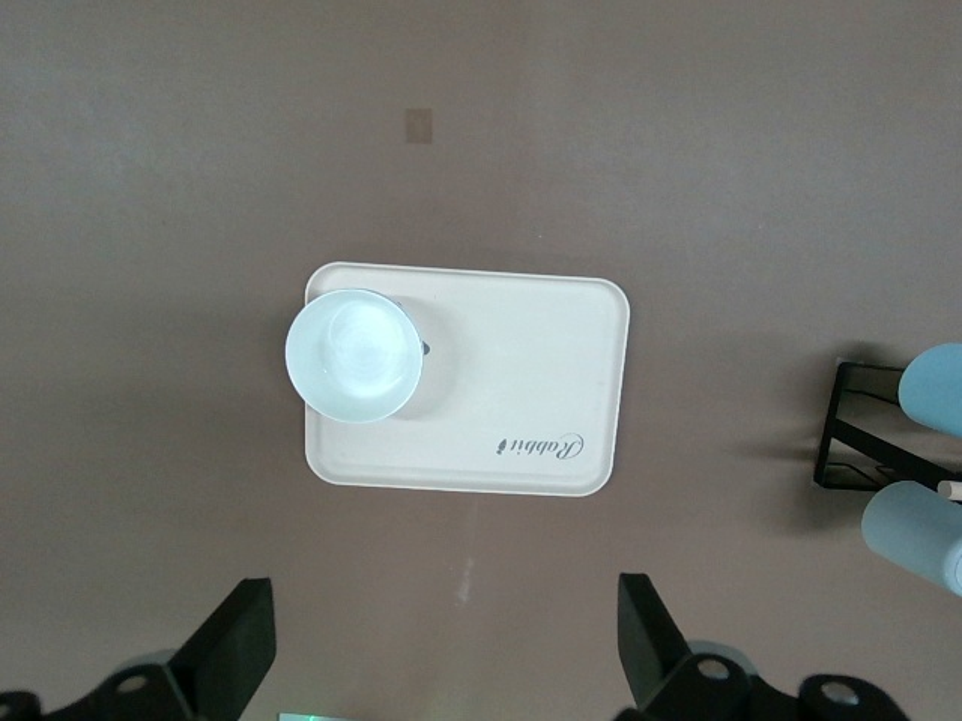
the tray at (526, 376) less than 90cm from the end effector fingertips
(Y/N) Y
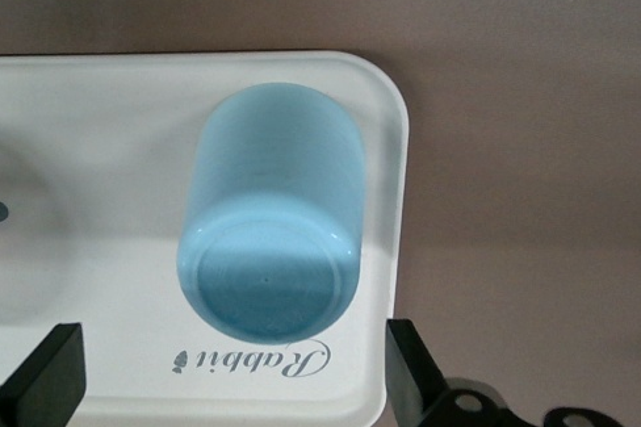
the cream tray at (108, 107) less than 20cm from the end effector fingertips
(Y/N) Y
